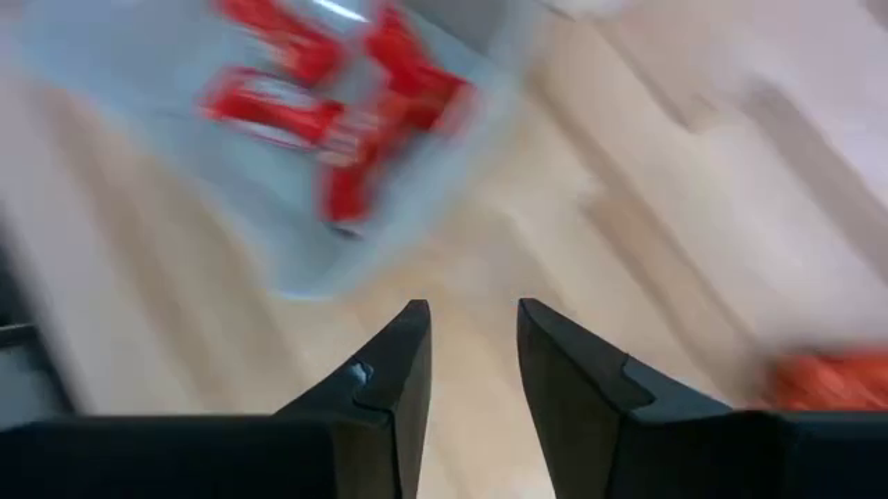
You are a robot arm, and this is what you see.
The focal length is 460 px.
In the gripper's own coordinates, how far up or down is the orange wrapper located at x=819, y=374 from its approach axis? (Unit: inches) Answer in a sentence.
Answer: The up/down move of the end effector in its own frame that lines it up with the orange wrapper located at x=819, y=374 is 2.1 in down.
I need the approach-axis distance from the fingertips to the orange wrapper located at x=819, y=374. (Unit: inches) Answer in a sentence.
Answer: In the pointing direction, the distance still to close between the jaws and the orange wrapper located at x=819, y=374 is 2.0 in.
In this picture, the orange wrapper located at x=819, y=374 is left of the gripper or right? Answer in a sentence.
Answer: Horizontally, the orange wrapper located at x=819, y=374 is offset from the gripper to the right.
